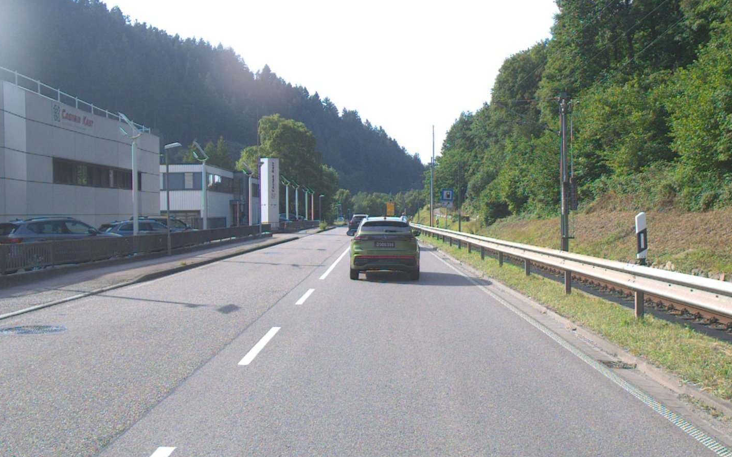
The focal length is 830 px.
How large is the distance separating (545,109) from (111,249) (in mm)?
57963

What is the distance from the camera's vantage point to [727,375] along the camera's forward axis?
735 centimetres

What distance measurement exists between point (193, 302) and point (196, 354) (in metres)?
5.56

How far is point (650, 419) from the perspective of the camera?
6325mm

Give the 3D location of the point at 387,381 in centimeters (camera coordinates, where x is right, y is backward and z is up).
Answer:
(20, -785, -137)

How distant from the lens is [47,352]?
366 inches

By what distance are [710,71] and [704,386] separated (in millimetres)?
33398

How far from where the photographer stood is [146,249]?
27.2 m

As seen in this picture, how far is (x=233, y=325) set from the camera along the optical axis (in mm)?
11590

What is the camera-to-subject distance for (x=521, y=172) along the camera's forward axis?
3033 inches

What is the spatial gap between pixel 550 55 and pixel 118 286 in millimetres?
67041

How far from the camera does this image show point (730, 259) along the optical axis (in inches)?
948

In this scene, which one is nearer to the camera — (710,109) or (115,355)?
(115,355)

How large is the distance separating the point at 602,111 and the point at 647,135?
142 inches

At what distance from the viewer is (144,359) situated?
887 cm

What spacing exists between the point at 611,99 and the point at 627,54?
2273cm

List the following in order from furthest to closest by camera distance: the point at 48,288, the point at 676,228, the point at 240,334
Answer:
the point at 676,228 > the point at 48,288 > the point at 240,334

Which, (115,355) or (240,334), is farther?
(240,334)

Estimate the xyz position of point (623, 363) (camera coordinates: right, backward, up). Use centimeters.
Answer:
(273, -874, -137)

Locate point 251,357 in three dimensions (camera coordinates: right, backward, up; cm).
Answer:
(-122, -897, -131)

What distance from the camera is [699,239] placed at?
29196 mm

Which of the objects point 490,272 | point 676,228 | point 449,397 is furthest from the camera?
point 676,228

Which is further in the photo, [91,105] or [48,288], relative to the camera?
[91,105]
